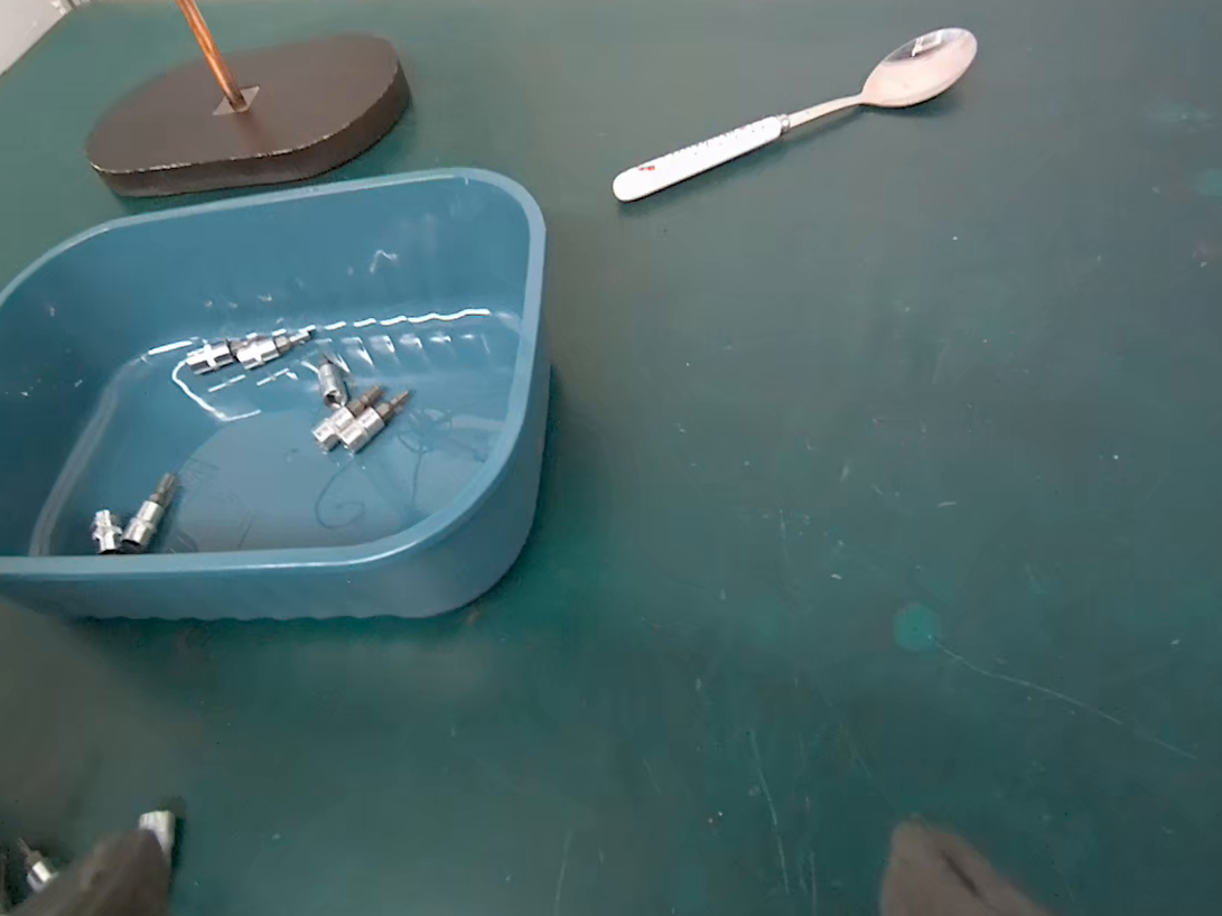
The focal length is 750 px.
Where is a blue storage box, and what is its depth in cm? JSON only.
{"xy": [67, 410], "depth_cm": 35.4}
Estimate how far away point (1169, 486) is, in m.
0.244
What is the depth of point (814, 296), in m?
0.321
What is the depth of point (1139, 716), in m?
0.210
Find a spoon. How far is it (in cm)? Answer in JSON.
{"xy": [926, 64], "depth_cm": 37.3}
